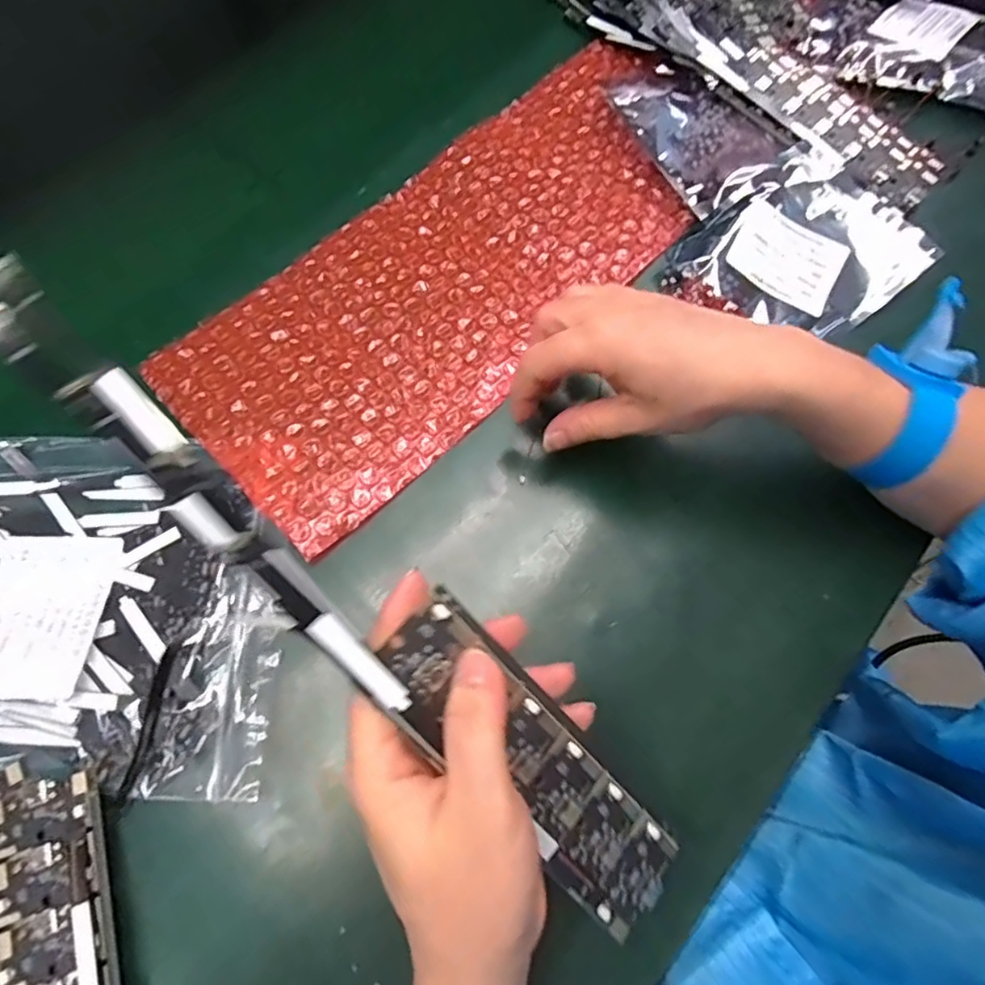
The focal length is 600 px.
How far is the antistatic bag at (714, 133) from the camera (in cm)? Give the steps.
Opposite edges: (663, 65), (755, 188)
Physical span ≈ 9.1 cm
Span in the image = √((755 − 663)² + (188 − 65)²) = 154 px
Distance from the camera = focal length × physical span / span in the image = 600 × 9.1 / 154 = 35.5 cm
